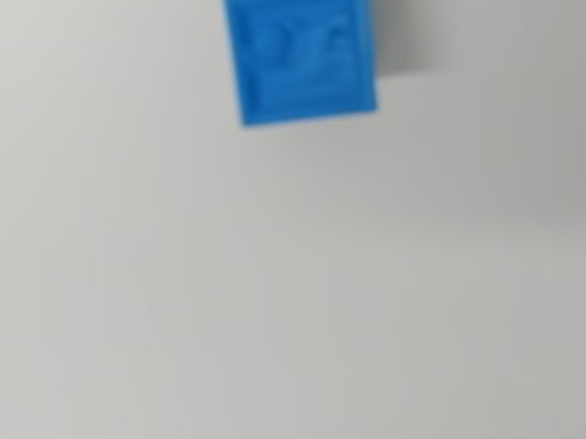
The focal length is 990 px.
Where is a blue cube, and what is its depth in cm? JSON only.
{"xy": [299, 16], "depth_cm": 37.5}
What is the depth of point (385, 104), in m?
0.435
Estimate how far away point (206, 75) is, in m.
0.429
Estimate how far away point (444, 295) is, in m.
0.460
